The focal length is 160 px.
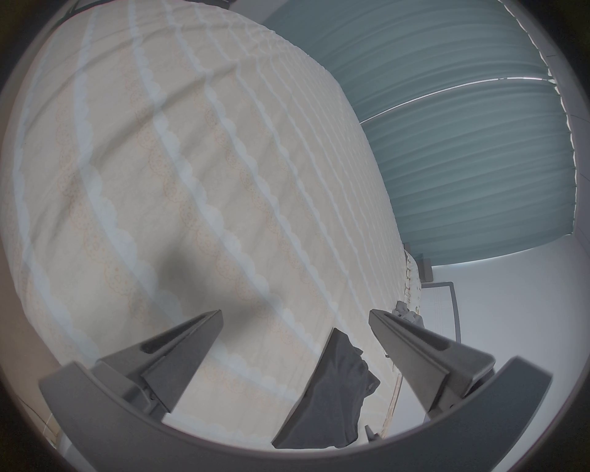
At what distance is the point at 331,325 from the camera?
0.246 metres

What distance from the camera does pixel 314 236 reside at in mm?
249

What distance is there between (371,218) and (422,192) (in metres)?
1.178

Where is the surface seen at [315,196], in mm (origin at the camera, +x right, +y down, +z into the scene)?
(36, -70, 273)

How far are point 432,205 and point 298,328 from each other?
5.606 feet

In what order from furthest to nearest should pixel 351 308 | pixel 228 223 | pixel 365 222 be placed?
pixel 365 222
pixel 351 308
pixel 228 223

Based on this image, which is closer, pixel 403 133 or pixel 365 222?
pixel 365 222

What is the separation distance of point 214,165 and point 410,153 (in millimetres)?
1590

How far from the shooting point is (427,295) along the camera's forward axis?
119.7 cm

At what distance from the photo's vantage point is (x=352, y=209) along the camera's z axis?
40.2cm

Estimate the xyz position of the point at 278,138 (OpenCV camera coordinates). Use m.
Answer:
(-0.025, -0.152, 0.225)

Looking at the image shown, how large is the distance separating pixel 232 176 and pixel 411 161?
158.7 cm

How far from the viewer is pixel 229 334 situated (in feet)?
0.419

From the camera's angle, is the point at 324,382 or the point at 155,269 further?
the point at 324,382

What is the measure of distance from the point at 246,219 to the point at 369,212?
481 millimetres

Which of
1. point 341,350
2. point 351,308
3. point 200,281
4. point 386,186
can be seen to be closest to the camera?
point 200,281

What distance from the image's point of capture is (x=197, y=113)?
0.131m

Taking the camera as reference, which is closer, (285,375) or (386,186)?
(285,375)

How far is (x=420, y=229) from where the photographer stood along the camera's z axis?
139.4cm

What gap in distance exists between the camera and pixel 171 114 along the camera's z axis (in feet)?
0.358

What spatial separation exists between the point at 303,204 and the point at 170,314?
212 mm

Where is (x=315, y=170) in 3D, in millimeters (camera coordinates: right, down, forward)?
(39, -124, 288)

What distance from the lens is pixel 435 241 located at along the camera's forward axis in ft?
4.447
